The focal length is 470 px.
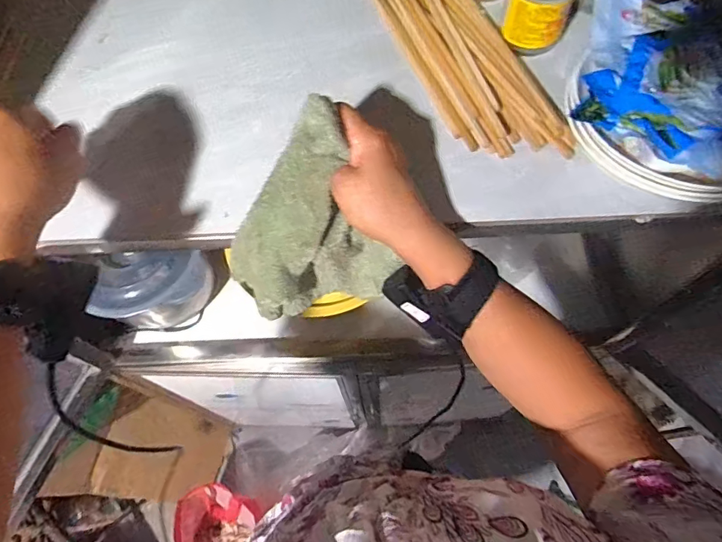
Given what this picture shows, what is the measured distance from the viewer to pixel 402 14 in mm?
504

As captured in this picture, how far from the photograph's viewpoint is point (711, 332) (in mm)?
606

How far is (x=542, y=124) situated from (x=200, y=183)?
1.033ft

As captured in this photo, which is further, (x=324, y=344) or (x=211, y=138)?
(x=324, y=344)

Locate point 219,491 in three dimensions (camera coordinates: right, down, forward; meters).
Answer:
(-0.365, 0.568, 1.200)

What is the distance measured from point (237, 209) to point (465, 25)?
12.02 inches

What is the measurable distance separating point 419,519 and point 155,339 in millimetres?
538

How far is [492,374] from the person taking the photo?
1.304 ft

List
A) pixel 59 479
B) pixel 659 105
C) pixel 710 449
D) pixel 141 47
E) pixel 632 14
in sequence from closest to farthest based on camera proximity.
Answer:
pixel 659 105 < pixel 632 14 < pixel 141 47 < pixel 710 449 < pixel 59 479

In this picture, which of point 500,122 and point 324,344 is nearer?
point 500,122

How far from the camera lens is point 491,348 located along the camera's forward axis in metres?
0.386

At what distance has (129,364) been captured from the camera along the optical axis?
0.717 metres

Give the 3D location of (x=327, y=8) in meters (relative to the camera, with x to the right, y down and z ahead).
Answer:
(-0.038, -0.295, 0.524)

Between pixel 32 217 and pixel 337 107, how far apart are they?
0.709 feet

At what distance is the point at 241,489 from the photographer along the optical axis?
1.403 m

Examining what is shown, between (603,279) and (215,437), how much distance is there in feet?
3.827

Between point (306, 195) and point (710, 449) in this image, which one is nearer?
point (306, 195)

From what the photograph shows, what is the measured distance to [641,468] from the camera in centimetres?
31.0

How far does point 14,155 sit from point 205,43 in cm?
28.1

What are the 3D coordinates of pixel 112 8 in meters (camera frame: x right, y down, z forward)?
(-0.291, -0.307, 0.544)

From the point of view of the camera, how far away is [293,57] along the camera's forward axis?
49.3 centimetres

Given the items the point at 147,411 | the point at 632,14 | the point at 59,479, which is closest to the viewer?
the point at 632,14

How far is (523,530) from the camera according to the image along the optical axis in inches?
10.99
